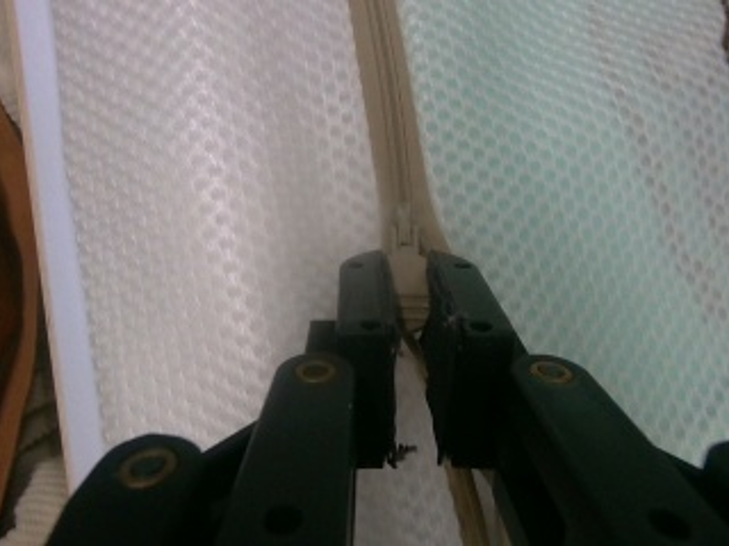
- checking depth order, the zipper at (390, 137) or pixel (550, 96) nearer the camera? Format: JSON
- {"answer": "zipper at (390, 137)"}
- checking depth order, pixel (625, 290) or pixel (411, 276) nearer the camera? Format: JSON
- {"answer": "pixel (411, 276)"}
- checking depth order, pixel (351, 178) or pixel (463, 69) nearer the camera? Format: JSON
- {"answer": "pixel (351, 178)"}
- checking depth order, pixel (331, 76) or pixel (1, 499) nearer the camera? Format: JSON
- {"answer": "pixel (331, 76)"}
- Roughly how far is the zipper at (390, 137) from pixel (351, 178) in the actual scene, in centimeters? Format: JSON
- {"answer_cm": 1.3}
